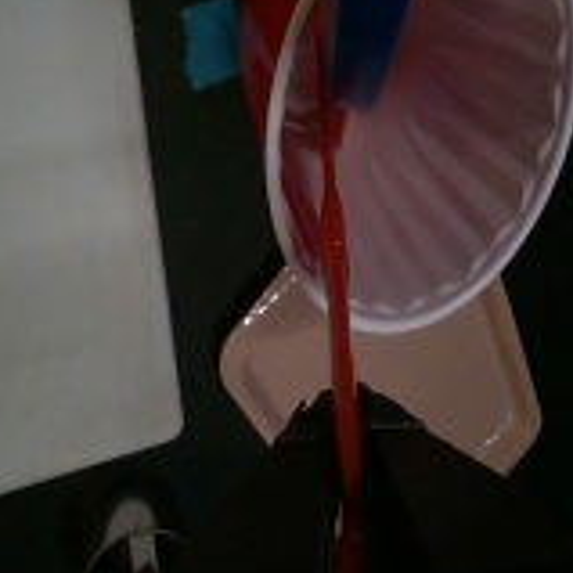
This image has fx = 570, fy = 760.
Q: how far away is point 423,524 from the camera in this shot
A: About 81 millimetres from the camera.
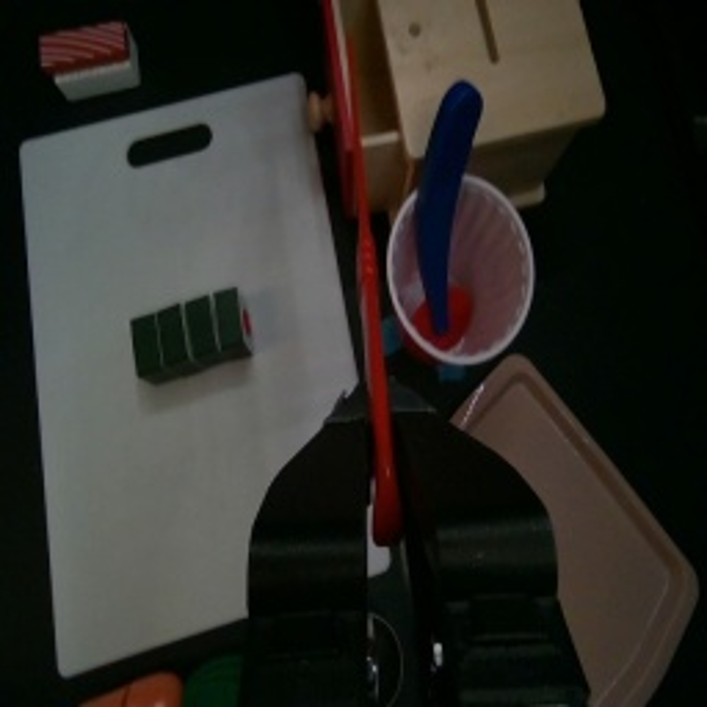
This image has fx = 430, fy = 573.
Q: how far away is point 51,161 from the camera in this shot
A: About 442 millimetres from the camera.
